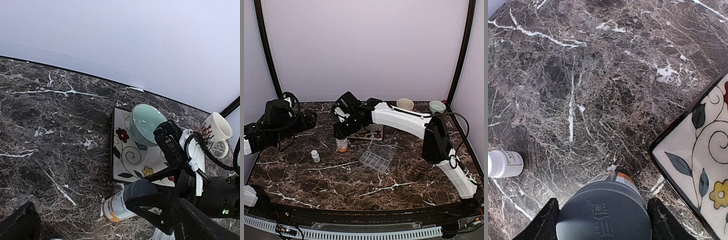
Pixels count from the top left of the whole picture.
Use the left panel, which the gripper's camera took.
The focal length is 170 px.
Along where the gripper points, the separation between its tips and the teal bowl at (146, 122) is 33.7 cm.
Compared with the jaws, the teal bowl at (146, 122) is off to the right.
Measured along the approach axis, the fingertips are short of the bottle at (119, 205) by 11.0 cm.
